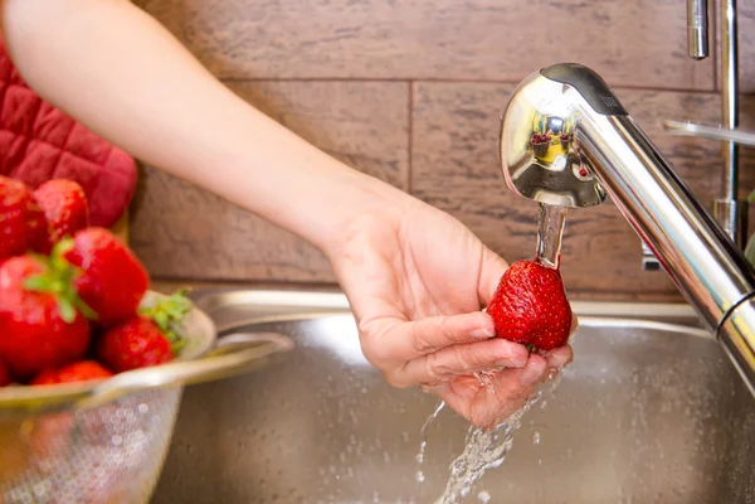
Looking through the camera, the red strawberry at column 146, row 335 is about 562 mm away.
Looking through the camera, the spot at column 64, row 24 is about 681 mm away.
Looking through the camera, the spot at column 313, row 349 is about 811 mm away.
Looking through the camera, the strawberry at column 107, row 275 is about 566 mm away.
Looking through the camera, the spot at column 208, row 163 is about 684 mm away.
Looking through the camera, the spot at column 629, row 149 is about 476 mm away.
